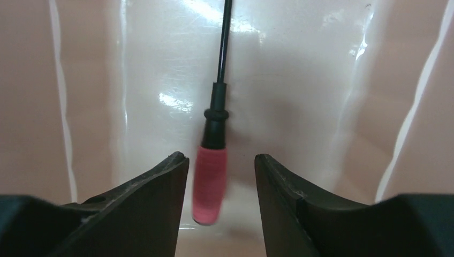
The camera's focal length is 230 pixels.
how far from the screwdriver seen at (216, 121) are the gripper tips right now About 0.9 inches.
